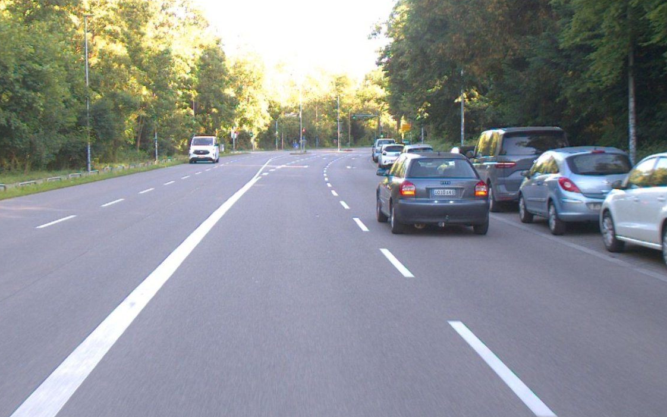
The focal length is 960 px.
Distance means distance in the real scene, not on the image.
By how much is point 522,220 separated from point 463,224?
4695mm

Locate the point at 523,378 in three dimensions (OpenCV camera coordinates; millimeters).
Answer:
(1280, 1090, 6628)

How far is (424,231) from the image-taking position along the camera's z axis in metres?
16.2

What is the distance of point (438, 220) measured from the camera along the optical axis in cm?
1590

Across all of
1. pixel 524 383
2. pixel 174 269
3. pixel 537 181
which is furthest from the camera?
pixel 537 181

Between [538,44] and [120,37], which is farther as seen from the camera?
[120,37]

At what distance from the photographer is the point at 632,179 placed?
13974mm

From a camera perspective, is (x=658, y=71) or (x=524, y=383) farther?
(x=658, y=71)

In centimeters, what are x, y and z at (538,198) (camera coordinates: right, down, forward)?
(390, -19, 1851)

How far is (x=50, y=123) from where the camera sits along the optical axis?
46.8 metres

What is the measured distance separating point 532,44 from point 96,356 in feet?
79.5

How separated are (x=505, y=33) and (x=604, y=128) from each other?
762 cm

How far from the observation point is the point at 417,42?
132 feet

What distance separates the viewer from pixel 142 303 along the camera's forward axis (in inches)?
367

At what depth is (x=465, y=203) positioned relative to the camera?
52.4ft

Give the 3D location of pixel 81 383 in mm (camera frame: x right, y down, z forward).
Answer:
(-1617, 1072, 6189)

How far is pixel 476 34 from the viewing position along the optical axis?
111 feet

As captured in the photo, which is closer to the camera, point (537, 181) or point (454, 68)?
point (537, 181)

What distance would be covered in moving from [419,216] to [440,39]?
25414 mm

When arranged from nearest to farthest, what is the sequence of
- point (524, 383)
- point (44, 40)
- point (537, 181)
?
1. point (524, 383)
2. point (537, 181)
3. point (44, 40)

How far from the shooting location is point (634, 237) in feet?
44.9

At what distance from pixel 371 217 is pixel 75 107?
35.6 meters

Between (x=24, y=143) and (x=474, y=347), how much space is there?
3903 cm
